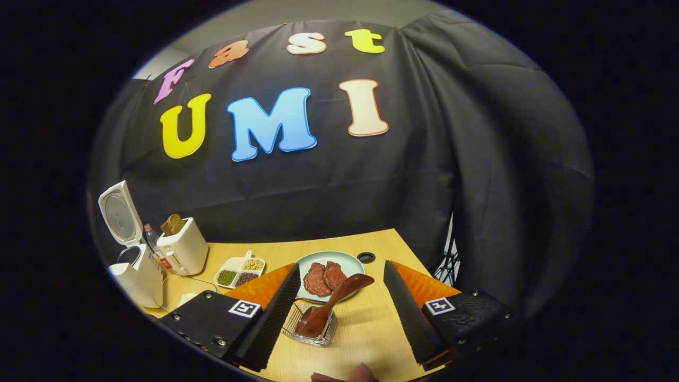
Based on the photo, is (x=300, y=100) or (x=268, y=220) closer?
(x=300, y=100)

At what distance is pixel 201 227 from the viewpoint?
589 millimetres

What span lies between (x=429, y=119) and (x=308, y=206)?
64.8cm

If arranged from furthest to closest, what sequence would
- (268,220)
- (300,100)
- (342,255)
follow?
(268,220) > (300,100) > (342,255)

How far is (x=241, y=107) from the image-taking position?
0.50 meters

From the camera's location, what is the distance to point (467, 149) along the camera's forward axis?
1.509 feet

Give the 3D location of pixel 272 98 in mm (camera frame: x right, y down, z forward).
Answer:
(-266, -421, 522)

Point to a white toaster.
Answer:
[182, 246]

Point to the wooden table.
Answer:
[360,339]

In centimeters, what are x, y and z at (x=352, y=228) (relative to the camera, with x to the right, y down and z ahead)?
(4.8, 16.3, 70.6)

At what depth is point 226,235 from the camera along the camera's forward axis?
24.76 inches

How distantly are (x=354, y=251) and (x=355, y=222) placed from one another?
22.2cm

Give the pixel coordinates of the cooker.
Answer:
[135,272]

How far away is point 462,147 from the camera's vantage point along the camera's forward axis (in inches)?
18.65

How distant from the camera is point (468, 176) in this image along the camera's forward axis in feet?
1.55

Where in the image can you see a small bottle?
(154,241)

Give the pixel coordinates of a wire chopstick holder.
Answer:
[323, 341]

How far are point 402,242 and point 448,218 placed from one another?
1.017ft

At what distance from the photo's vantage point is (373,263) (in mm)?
419

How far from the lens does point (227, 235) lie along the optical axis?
0.63 meters

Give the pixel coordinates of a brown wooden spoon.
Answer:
(332, 300)

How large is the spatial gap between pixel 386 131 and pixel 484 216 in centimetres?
51.7
